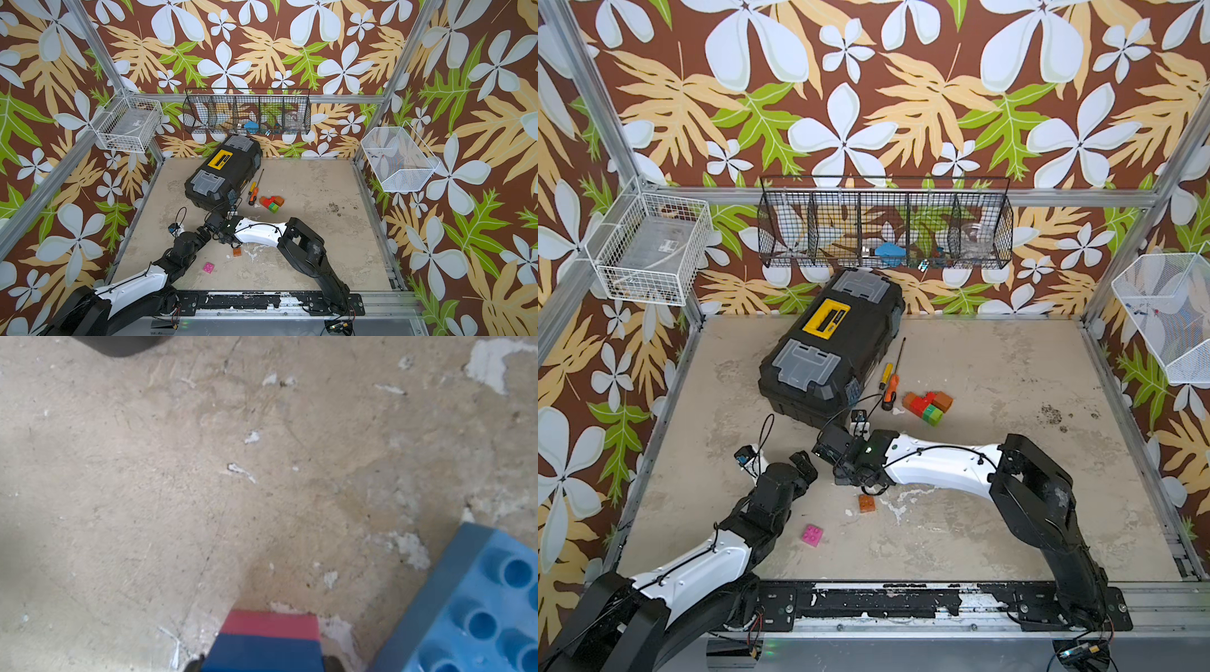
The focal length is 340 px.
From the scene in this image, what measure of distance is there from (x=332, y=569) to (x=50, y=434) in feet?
0.38

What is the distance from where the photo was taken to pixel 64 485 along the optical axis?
0.13 m

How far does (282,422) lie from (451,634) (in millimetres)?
80

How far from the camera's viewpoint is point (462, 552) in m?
0.11

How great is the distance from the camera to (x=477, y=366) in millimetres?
112

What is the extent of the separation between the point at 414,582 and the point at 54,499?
0.443ft

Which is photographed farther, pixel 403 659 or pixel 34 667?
pixel 34 667

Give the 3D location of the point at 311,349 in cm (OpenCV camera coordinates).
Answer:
(1.5, -5.0, 11.6)

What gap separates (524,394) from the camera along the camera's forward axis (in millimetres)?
112

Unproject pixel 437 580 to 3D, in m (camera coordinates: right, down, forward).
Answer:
(0.054, 0.023, 0.111)

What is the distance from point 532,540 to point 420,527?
1.41 inches

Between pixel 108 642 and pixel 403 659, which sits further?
pixel 108 642

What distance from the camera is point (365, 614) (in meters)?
0.12

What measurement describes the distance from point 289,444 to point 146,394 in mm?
55

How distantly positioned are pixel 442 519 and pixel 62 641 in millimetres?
146

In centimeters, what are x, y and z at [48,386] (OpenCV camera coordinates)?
(-8.4, -4.2, 12.4)

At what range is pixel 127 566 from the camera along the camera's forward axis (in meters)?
0.13

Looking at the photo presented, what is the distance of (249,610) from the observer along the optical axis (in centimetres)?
12.3

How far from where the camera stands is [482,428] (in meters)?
0.11

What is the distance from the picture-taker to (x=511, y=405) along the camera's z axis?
4.42 inches
